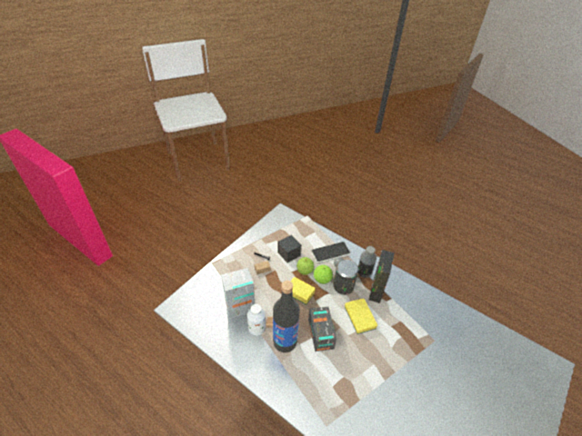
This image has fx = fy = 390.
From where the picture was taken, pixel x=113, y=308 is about 7.1ft away.
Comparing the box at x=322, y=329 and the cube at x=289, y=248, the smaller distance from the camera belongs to the box.
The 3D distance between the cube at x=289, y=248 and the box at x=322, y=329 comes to 1.1ft.
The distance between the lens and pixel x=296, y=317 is 3.5ft.
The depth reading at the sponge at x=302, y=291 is 4.4ft.
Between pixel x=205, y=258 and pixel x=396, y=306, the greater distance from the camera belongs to pixel x=205, y=258.
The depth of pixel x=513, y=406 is 3.6ft.
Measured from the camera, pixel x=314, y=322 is 4.0ft away.
